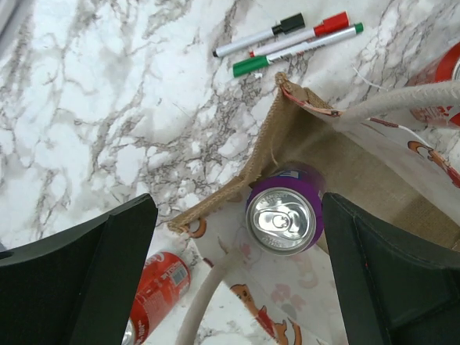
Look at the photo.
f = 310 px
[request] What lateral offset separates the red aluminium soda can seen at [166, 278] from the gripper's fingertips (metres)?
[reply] 0.091 metres to the left to line up with the red aluminium soda can seen at [166, 278].
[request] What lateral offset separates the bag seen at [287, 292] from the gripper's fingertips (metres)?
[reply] 0.037 metres to the right to line up with the bag seen at [287, 292].
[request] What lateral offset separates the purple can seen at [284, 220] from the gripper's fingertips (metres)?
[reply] 0.031 metres to the right to line up with the purple can seen at [284, 220].
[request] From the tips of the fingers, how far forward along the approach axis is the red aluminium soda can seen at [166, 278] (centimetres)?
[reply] I'd say 4.0 centimetres.
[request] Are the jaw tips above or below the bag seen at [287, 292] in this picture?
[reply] In the picture, the jaw tips are above the bag seen at [287, 292].
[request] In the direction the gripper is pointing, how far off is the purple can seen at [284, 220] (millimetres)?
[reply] 34 millimetres.
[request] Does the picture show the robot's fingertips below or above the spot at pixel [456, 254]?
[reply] The robot's fingertips appear above the spot at pixel [456, 254] in the picture.
